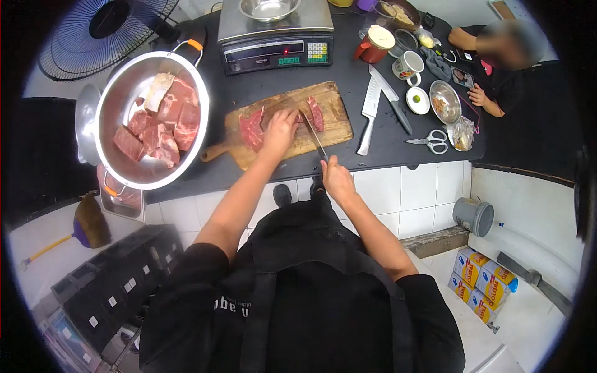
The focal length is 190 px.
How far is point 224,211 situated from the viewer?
12.80 inches

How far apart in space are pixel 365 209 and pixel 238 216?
0.871 feet

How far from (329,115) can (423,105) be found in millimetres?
354

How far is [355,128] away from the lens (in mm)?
545

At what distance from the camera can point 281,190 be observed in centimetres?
132.4

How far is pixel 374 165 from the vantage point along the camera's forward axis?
0.572m

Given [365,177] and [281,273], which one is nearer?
[281,273]

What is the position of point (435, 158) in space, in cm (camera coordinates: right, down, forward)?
(51.7, -13.8, 57.0)

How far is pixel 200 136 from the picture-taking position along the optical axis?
42.9cm

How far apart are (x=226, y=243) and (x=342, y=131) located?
43.2 cm

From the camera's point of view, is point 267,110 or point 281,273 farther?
point 267,110

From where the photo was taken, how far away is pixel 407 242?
1396mm

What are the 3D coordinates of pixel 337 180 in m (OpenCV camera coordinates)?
(0.092, -0.034, 0.435)

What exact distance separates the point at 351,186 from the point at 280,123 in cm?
22.6

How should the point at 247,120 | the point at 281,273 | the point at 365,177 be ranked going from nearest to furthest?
the point at 281,273 → the point at 247,120 → the point at 365,177

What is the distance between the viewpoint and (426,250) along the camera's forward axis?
4.222ft

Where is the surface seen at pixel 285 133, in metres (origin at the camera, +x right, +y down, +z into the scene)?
(-0.030, -0.145, 0.437)

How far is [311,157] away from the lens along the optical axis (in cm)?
57.3

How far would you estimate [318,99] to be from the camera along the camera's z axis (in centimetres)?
50.7

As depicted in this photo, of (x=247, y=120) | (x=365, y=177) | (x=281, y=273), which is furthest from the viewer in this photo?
(x=365, y=177)

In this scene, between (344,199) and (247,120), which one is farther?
(247,120)

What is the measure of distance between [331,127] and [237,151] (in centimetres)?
28.6

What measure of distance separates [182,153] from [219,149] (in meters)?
0.118
